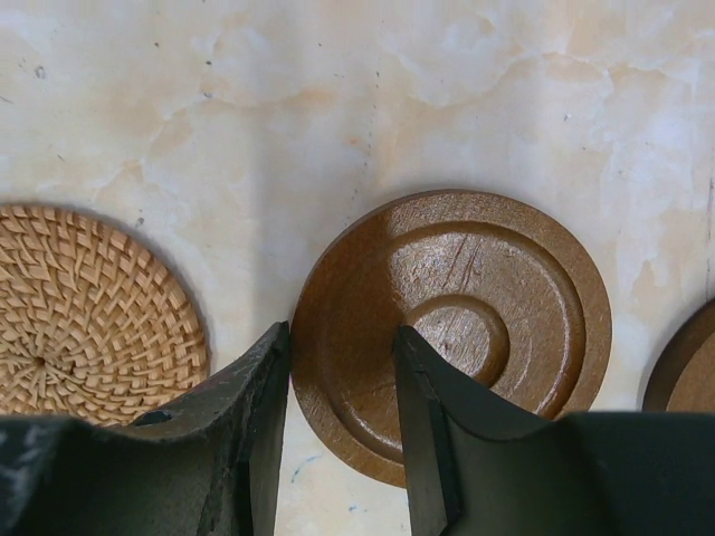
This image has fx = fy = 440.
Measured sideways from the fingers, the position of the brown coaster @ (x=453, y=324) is 1.4 in right.
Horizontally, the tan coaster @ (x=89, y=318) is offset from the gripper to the left.
